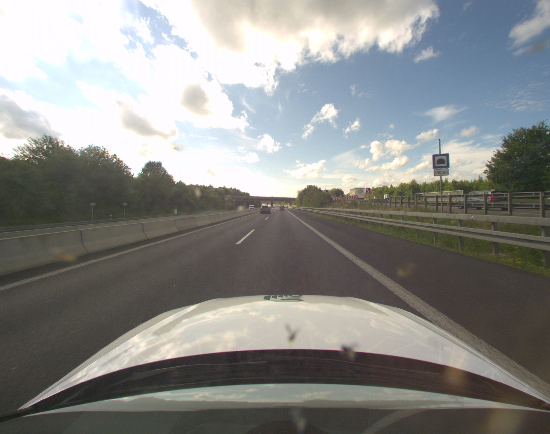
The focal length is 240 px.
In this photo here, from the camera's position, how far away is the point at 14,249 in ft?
20.2

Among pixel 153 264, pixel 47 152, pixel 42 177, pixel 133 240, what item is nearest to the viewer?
pixel 153 264

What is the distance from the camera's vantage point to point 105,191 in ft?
121

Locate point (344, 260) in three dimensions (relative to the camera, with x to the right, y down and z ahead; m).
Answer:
(1.95, 1.17, 6.66)

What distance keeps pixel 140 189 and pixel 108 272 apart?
49.8m

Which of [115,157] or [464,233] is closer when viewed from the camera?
[464,233]

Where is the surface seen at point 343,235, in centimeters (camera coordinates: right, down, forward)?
(346, 90, 1203)

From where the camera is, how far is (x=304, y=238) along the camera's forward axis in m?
11.2

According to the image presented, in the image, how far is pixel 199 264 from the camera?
6.44m

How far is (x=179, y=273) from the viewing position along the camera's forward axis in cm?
555

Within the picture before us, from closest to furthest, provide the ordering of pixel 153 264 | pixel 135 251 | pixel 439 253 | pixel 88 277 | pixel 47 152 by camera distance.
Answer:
pixel 88 277, pixel 153 264, pixel 439 253, pixel 135 251, pixel 47 152

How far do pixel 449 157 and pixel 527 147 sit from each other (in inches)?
864

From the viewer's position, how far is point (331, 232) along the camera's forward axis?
1334 centimetres

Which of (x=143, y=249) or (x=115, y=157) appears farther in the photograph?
(x=115, y=157)

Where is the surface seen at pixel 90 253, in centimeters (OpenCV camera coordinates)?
(-621, 119, 829)

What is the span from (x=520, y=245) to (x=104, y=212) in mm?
44366

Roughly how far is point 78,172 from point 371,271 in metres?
38.7

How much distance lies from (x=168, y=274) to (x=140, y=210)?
157 feet

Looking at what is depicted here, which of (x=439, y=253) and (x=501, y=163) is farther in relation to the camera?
(x=501, y=163)

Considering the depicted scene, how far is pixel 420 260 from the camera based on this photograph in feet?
21.0

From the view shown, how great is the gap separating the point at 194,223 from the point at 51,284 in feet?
43.7

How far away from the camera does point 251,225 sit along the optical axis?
1915 centimetres

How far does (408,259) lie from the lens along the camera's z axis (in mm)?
6610
